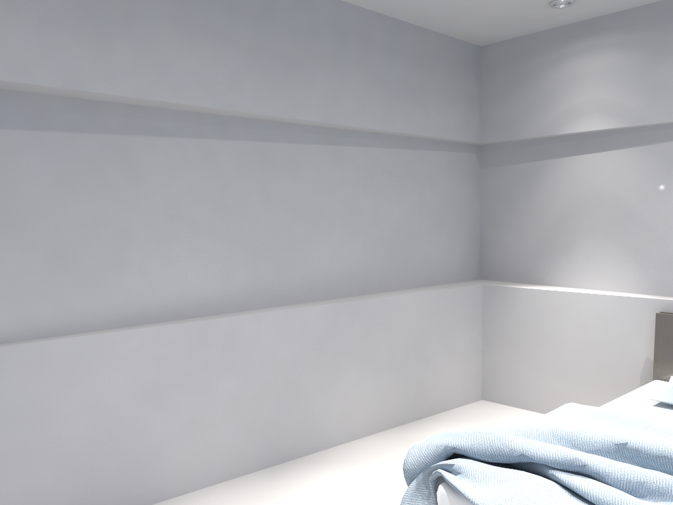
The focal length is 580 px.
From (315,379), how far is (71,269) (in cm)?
153

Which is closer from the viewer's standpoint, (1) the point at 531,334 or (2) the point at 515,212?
(1) the point at 531,334

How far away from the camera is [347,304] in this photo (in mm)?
3655

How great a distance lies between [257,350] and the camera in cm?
327

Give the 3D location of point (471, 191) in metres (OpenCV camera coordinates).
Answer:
(1.09, -0.50, 4.70)

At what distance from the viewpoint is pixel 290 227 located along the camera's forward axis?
3.53 m

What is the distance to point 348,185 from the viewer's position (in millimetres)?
3828

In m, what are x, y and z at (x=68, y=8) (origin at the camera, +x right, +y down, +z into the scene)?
(-1.15, -1.05, 2.49)

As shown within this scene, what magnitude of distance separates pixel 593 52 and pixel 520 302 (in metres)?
1.78

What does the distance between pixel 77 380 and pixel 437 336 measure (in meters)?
2.43

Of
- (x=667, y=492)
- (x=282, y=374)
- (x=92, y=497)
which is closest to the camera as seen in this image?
(x=667, y=492)

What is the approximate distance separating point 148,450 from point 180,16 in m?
2.14

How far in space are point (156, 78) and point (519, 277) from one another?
120 inches

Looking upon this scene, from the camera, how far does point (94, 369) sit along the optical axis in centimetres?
273

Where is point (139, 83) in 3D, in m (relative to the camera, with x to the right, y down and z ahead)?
(-0.92, -0.79, 2.72)

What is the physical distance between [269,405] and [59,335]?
3.95ft

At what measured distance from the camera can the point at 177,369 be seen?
298cm

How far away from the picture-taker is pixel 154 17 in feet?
9.04

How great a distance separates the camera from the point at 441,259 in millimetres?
4489

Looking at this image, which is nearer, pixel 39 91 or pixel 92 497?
pixel 39 91

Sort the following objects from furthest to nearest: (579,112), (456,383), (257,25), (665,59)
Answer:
(456,383), (579,112), (665,59), (257,25)

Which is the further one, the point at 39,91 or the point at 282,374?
the point at 282,374

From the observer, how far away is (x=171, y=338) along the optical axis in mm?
2956
